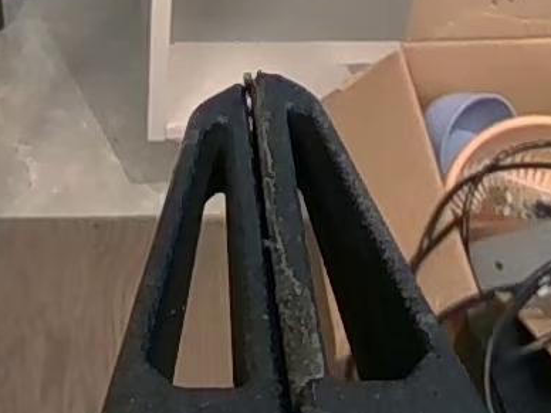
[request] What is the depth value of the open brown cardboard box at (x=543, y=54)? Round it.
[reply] Approximately 93 centimetres
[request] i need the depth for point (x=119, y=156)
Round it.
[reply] Approximately 108 centimetres
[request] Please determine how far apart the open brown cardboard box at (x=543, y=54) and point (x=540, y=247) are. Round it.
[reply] Approximately 26 centimetres
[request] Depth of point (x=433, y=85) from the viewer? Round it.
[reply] Approximately 94 centimetres
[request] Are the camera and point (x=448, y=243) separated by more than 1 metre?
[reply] No
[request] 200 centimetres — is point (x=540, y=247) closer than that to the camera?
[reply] Yes
